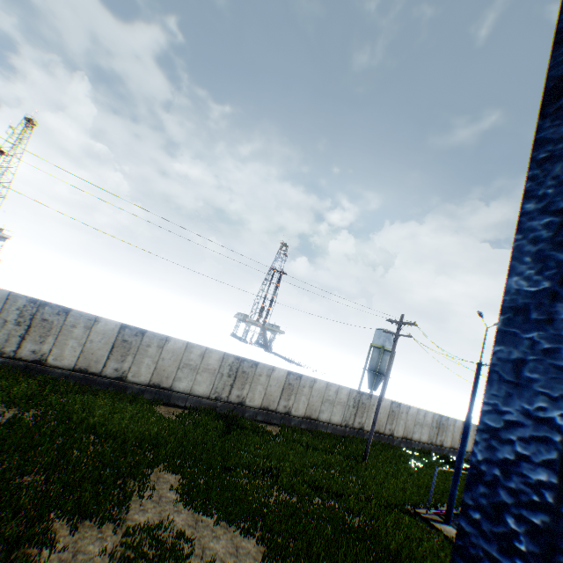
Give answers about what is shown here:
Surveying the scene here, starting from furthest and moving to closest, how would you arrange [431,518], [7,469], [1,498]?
[431,518], [7,469], [1,498]

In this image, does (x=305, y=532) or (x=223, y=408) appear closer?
(x=305, y=532)

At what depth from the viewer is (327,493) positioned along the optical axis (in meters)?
12.4

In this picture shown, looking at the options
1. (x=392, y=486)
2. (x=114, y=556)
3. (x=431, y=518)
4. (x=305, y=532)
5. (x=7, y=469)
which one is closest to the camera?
(x=114, y=556)

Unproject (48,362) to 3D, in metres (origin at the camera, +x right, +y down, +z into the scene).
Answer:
(-11.48, 4.02, 13.89)

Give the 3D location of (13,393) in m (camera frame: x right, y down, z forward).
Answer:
(-10.68, 4.47, 11.23)

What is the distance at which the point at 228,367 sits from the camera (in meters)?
18.0

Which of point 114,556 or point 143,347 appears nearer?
point 114,556

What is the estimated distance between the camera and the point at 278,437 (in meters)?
16.5

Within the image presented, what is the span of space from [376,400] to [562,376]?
2619cm

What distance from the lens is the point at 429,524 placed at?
42.8 feet

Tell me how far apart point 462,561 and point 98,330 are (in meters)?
17.5

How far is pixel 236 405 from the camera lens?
1816 cm

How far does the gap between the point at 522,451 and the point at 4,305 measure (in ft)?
60.5

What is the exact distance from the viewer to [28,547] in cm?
571

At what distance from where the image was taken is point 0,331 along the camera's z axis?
13.1 m

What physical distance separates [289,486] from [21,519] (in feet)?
28.8

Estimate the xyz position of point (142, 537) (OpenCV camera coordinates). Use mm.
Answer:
(-3597, 6592, 7262)

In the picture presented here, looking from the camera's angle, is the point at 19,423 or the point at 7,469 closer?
the point at 7,469

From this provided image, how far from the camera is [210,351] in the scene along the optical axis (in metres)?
17.5

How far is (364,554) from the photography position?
925 centimetres

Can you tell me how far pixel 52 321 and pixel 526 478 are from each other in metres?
18.0

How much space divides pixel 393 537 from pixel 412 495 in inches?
227
